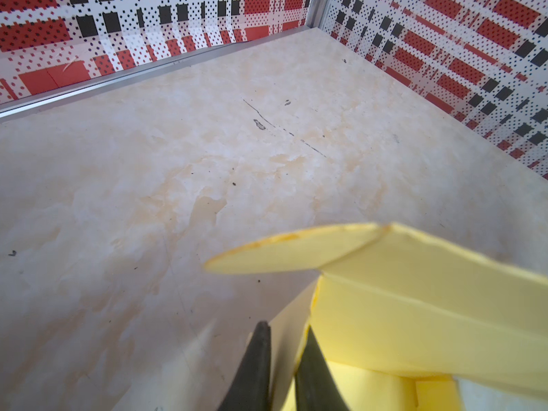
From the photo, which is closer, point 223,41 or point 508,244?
point 508,244

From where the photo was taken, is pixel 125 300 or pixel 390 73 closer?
pixel 125 300

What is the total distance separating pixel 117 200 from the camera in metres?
0.222

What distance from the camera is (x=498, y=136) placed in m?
0.500

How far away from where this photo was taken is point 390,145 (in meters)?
0.371

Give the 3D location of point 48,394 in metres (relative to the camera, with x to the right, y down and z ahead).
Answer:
(-0.138, 0.108, 0.148)

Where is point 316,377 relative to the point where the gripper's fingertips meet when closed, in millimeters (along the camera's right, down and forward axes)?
(9, -5, -29)

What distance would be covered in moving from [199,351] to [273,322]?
0.311 ft

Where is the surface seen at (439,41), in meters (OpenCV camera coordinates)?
(0.355, -0.328, 0.478)

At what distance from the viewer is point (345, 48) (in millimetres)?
531

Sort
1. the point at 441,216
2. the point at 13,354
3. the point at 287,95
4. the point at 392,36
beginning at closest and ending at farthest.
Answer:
the point at 13,354 → the point at 441,216 → the point at 287,95 → the point at 392,36

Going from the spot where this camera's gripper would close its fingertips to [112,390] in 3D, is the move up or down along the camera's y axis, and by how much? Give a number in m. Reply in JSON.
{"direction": "down", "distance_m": 0.062}

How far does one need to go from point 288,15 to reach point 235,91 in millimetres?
322

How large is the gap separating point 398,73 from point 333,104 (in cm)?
29.5

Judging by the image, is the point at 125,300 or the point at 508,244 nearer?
the point at 125,300

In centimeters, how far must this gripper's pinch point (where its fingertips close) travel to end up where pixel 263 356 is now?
2.2

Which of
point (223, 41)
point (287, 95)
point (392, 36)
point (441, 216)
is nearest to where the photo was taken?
point (441, 216)

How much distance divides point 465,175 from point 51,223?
0.539 m

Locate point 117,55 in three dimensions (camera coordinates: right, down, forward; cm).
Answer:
(-22.3, -20.0, 33.8)

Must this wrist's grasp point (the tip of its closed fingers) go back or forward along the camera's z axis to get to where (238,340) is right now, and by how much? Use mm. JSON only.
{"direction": "forward", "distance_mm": 89}

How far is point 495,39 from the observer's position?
426 mm

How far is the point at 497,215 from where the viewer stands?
1.117 ft

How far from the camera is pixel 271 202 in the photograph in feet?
0.848

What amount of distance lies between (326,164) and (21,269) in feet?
1.003

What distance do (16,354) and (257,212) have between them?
19.3 centimetres

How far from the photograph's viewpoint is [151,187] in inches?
9.31

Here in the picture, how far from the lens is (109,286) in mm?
185
